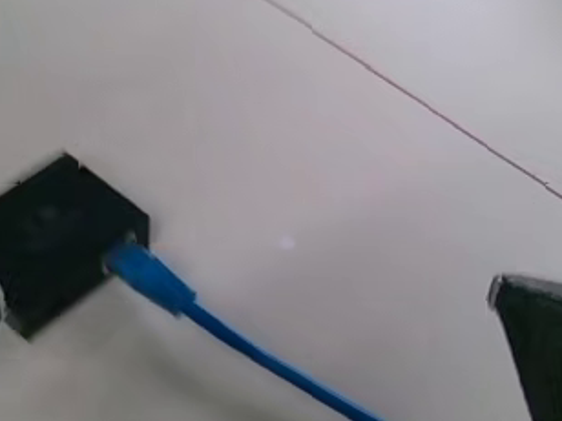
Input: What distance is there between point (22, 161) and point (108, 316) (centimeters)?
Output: 7.5
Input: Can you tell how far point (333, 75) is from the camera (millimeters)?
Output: 301
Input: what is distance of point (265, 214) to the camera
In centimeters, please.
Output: 24.2
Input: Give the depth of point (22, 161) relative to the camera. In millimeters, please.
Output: 249
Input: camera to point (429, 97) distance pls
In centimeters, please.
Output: 29.8
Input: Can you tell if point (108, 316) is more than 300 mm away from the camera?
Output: No
